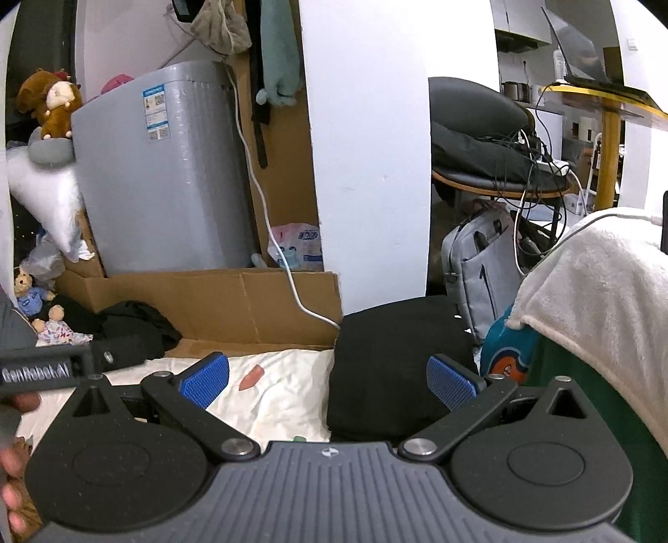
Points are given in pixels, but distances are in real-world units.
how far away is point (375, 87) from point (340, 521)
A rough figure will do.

61 cm.

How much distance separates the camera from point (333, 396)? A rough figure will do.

54 cm.

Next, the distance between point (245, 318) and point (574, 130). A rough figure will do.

314 cm.

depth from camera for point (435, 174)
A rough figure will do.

68 cm.

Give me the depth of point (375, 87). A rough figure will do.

49 cm.

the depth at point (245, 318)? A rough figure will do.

78 cm.

